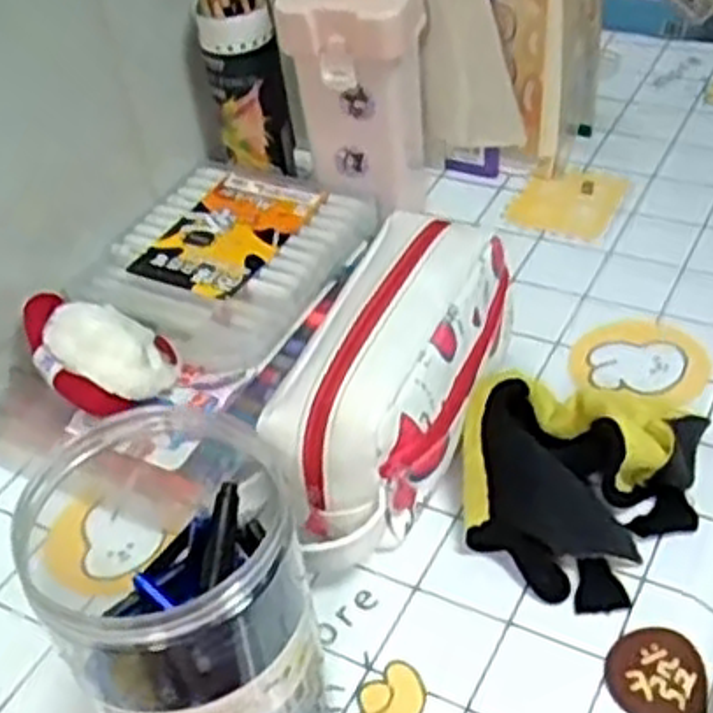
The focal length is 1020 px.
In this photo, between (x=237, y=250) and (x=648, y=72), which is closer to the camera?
(x=237, y=250)

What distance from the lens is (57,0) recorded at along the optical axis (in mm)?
579

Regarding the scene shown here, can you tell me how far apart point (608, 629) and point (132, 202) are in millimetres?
408

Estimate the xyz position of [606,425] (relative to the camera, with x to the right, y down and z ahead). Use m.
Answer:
(0.125, 0.035, 0.507)

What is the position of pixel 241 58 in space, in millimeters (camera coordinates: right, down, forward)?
(-75, -193, 665)

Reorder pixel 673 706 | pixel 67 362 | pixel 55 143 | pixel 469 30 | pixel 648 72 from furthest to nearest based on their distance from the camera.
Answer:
pixel 648 72
pixel 469 30
pixel 55 143
pixel 67 362
pixel 673 706

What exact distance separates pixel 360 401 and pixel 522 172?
35.8 cm

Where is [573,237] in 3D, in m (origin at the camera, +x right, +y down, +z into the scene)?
(0.151, -0.082, 0.710)

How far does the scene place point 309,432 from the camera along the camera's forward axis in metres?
0.48

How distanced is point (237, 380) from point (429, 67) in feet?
0.90

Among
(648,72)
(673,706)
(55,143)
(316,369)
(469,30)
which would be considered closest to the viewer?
(673,706)

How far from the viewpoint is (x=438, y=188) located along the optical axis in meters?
0.75

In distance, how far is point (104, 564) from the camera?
53.4 cm

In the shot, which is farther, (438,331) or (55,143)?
(55,143)

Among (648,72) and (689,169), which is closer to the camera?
(689,169)

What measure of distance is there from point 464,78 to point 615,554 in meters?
0.37

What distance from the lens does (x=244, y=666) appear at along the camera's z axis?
1.290 feet

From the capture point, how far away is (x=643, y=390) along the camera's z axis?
59.4 cm

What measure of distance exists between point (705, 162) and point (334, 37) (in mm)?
308

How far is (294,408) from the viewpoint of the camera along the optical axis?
48.4 centimetres

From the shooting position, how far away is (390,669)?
18.51 inches

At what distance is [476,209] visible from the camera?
0.75 m

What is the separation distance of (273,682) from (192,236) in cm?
35.4
